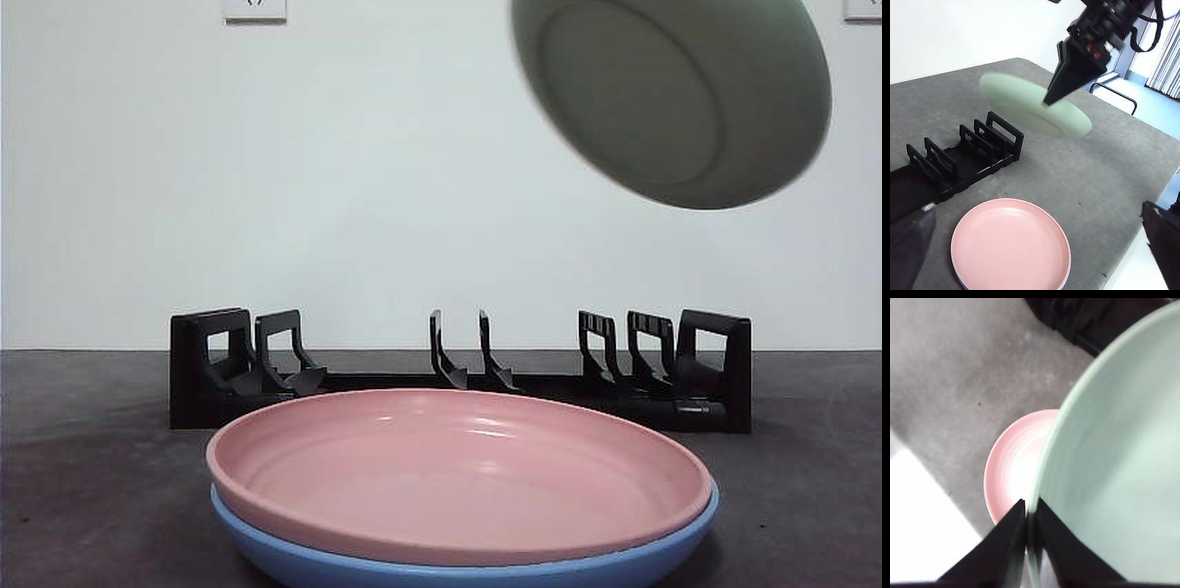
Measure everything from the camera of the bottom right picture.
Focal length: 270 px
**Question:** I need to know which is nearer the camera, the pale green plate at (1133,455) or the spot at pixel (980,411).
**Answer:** The pale green plate at (1133,455) is nearer.

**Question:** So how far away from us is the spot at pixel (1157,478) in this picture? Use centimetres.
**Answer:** About 17.7 centimetres.

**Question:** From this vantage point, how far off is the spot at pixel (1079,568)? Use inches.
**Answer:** That's 2.8 inches.

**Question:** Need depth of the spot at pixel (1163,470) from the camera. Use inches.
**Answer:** The camera is 7.0 inches from the spot at pixel (1163,470).

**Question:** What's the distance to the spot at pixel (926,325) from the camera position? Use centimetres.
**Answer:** 52.1 centimetres, roughly.

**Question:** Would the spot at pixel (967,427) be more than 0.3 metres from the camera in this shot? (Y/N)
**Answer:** Y

